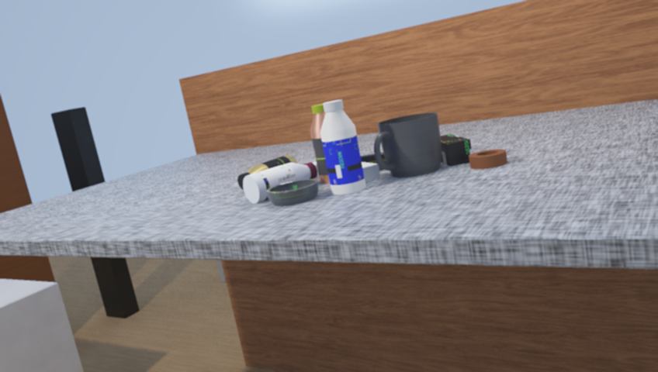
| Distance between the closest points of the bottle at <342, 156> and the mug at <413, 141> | 22 millimetres |
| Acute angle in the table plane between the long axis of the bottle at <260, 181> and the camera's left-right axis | 39° |
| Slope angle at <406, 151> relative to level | 85° |
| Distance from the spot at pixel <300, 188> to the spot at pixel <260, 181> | 93 millimetres |
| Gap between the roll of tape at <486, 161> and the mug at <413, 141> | 48 millimetres |
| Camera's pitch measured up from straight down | 79° |
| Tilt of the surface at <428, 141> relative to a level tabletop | 86° |
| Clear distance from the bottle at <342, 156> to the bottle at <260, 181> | 75 millimetres |
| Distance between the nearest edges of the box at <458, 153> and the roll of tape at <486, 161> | 22 millimetres |
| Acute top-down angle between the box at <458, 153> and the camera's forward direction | 3° |
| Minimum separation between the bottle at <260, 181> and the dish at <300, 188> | 7 millimetres |
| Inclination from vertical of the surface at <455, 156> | 0° |
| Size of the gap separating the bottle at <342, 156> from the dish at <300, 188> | 18 millimetres |
